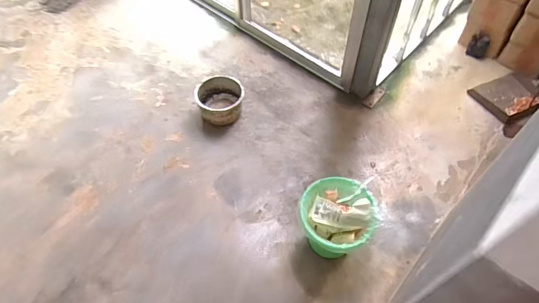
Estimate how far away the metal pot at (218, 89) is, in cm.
172.7
